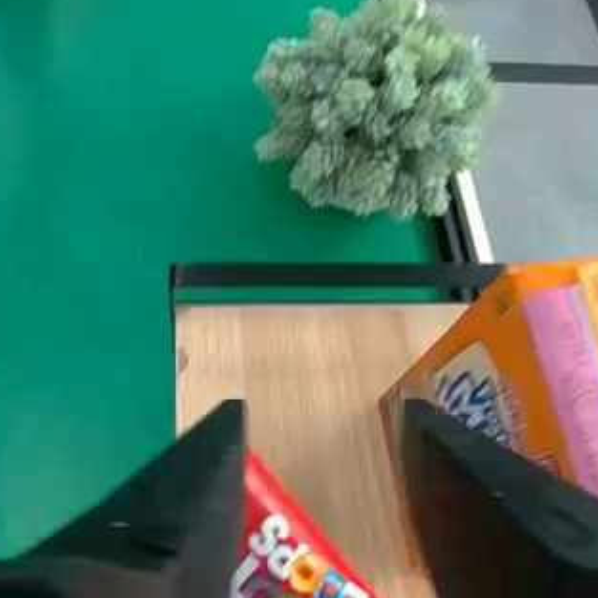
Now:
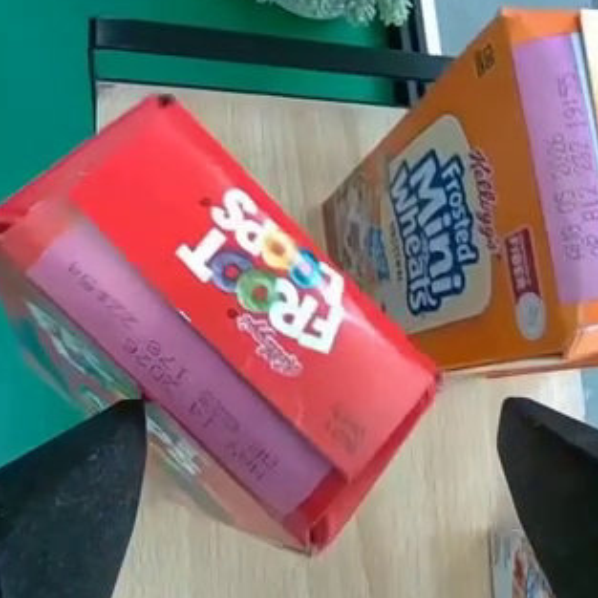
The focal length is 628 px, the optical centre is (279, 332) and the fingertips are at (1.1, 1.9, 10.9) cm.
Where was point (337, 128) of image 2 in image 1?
[389, 333]
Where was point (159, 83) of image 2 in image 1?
[230, 301]
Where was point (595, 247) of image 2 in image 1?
out of view
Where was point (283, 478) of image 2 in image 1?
out of view
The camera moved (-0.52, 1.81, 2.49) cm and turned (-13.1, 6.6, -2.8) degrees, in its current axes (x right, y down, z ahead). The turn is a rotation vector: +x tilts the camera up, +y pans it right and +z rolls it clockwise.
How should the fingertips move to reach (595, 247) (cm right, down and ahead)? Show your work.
Match in image 1: out of view, so can't triangulate
Estimated depth: about 12.2 cm
Right of the camera = (x - centre x) * depth / focal length = (595 - 279) * 12.2 / 628 = 6.1 cm
Down from the camera = (y - centre y) * depth / focal length = (247 - 332) * 12.2 / 628 = -1.7 cm
From the fingertips = (right, down, depth) - fingertips = (6.1, -1.7, 12.2) - (1.1, 1.9, 10.9) = (5.0, -3.6, 1.3) cm
Between the fingers? no
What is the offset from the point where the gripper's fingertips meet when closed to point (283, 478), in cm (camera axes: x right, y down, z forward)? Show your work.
Match in image 1: out of view, so can't triangulate
Estimated depth: about 10.1 cm
Right of the camera = (x - centre x) * depth / focal length = (283 - 279) * 10.1 / 628 = 0.1 cm
Down from the camera = (y - centre y) * depth / focal length = (478 - 332) * 10.1 / 628 = 2.3 cm
From the fingertips = (right, down, depth) - fingertips = (0.1, 2.3, 10.1) - (1.1, 1.9, 10.9) = (-1.0, 0.4, -0.8) cm
Between the fingers? yes
